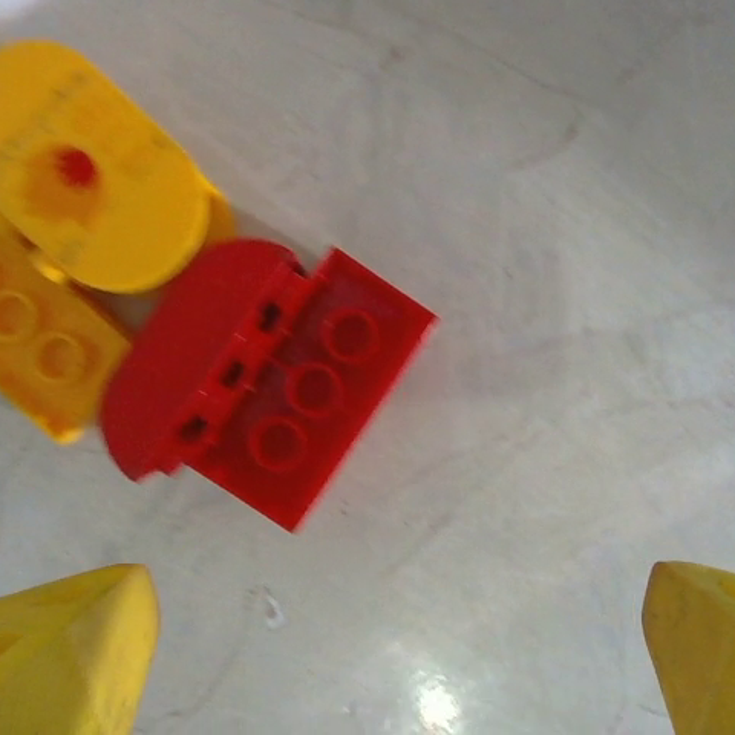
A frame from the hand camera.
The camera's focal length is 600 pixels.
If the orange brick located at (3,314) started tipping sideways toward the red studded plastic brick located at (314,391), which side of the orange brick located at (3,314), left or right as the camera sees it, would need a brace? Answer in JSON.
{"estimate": "right"}
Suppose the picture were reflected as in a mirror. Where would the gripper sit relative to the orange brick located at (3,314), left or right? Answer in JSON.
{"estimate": "left"}
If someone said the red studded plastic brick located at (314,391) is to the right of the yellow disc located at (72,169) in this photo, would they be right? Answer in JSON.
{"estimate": "yes"}
